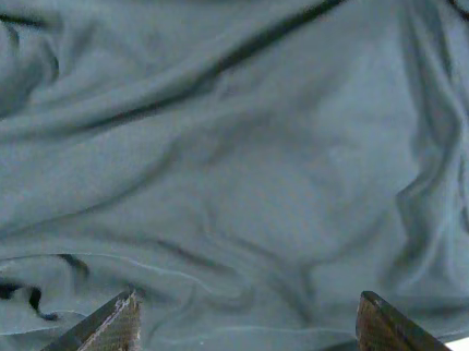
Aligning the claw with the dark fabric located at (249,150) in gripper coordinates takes 1 millimetre to the left and 28 millimetres down.
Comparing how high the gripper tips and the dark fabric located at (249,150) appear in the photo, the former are lower.
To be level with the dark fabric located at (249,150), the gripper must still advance 193 millimetres.
